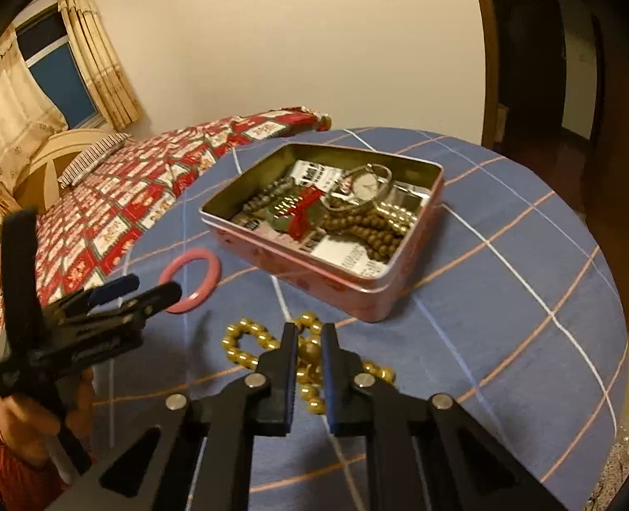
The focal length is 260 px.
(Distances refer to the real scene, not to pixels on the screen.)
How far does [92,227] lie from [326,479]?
1.956ft

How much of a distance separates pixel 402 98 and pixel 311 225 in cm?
127.1

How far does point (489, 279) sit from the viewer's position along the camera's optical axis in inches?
6.56

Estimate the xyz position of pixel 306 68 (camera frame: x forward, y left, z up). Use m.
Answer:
(1.201, 0.037, 1.097)

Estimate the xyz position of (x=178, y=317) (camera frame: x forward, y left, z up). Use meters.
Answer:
(0.207, 0.125, -0.056)

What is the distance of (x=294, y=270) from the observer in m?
0.18

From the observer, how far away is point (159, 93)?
1.62m

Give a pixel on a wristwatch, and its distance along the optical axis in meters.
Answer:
[365,187], 0.243 meters

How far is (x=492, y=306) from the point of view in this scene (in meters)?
0.15

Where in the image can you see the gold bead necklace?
[246, 345]

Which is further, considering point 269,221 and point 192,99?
point 192,99

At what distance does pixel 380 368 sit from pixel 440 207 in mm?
162

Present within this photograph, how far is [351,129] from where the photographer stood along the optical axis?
38.1 cm

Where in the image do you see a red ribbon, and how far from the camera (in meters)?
[302, 210], 0.230 meters

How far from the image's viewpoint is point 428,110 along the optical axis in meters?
1.08

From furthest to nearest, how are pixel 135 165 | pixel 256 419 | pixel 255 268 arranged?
pixel 135 165
pixel 255 268
pixel 256 419

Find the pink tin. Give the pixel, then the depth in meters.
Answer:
(296, 266), 0.176 meters

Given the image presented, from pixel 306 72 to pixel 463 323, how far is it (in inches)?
61.22

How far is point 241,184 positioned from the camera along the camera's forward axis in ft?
0.89

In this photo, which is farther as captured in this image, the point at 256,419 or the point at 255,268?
the point at 255,268

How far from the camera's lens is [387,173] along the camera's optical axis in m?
0.23
